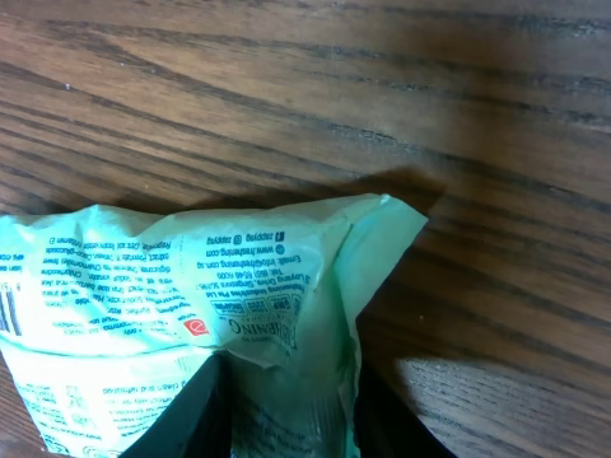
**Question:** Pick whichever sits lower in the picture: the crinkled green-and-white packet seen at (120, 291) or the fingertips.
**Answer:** the fingertips

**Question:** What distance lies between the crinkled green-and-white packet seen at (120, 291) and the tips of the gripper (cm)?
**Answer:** 4.5

